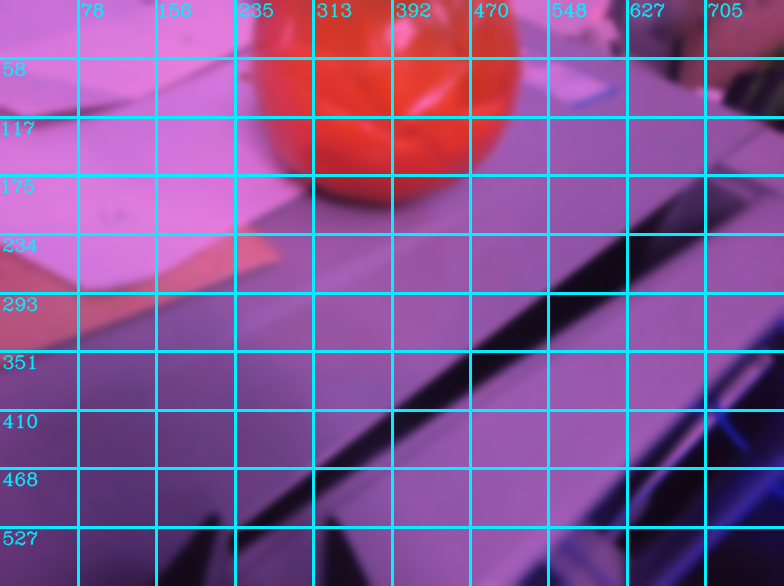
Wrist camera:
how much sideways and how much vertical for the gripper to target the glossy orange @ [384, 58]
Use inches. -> Right by 0.8 inches, then up by 1.9 inches.
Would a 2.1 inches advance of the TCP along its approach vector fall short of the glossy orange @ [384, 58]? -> Yes.
